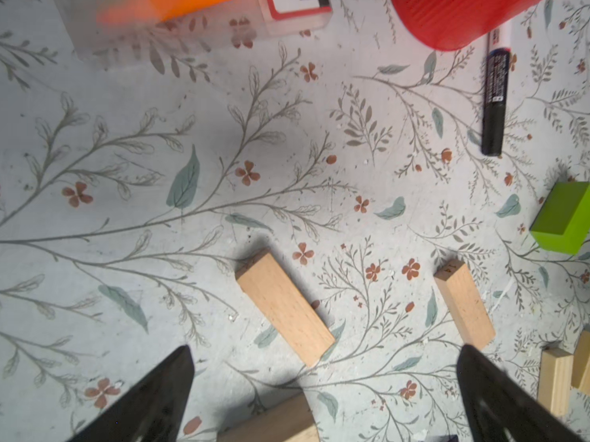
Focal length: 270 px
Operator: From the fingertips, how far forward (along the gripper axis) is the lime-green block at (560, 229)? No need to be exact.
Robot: About 15 centimeters along the axis.
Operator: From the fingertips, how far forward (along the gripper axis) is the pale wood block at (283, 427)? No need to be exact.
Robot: About 3 centimeters along the axis.
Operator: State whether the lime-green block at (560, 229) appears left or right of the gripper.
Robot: Right for the lime-green block at (560, 229).
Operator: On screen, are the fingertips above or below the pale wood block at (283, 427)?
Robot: The fingertips appear above the pale wood block at (283, 427) in the image.
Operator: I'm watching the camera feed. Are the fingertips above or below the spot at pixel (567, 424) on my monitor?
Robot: The fingertips appear above the spot at pixel (567, 424) in the image.
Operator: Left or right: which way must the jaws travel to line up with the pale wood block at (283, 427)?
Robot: Left!
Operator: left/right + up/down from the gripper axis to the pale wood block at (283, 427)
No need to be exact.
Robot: Shift 3 centimeters left and 10 centimeters down.
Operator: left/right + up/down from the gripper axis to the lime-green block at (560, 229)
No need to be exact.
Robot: Move 22 centimeters right and 4 centimeters down.
